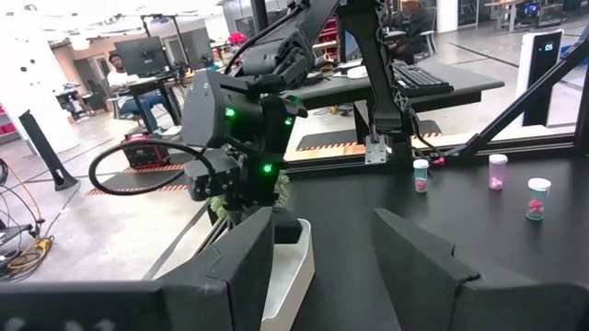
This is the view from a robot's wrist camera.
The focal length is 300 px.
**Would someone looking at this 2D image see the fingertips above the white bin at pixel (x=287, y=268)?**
yes

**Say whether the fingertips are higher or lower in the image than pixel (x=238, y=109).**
lower

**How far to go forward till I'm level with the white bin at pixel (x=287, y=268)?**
0.296 m

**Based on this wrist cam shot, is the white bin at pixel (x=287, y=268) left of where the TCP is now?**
yes

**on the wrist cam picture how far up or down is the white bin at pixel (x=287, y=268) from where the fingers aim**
down: 0.257 m

